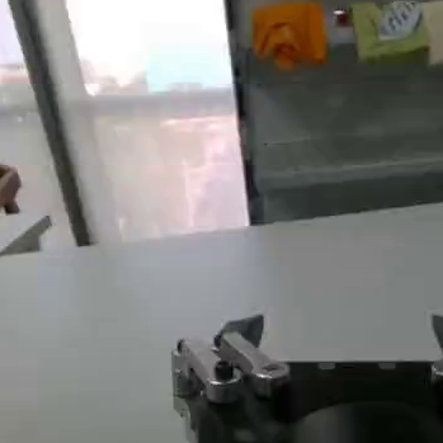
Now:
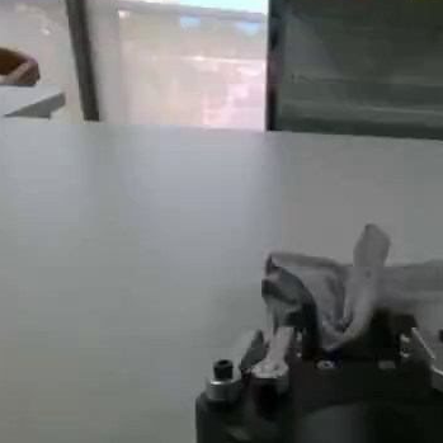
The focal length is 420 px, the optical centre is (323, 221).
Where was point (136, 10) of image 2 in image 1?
[108, 102]
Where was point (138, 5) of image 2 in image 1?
[110, 98]
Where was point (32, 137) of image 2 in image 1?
[26, 276]
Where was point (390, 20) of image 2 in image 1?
[350, 79]
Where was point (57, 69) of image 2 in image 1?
[37, 172]
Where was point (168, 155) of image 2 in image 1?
[159, 274]
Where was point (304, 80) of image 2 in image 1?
[277, 146]
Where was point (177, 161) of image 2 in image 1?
[168, 280]
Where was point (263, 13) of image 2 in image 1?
[229, 89]
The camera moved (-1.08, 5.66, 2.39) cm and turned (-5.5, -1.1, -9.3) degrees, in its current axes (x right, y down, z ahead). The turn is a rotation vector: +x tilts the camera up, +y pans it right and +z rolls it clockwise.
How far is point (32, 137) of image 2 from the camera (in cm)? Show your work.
In image 1: (26, 276)
Lens distortion: too large to triangulate
Depth by eye ~ 47.5 cm
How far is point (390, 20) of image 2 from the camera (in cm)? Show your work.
In image 1: (350, 79)
Lens distortion: small
Corrected for the turn = (350, 79) rotated by (5.5, 1.1, 9.3) degrees = (386, 40)
Shift in y = 40 - 20 = 20 px
Pixels from centre = 40 - 221 = -181 px
Depth = (focal length * move down - pixels from centre * move ahead) / shift = (420 * 5.66 - (-181) * 2.39) / 20 = (2377.2 - (-432.59)) / 20 = 2809.79 / 20 = 140.5 cm
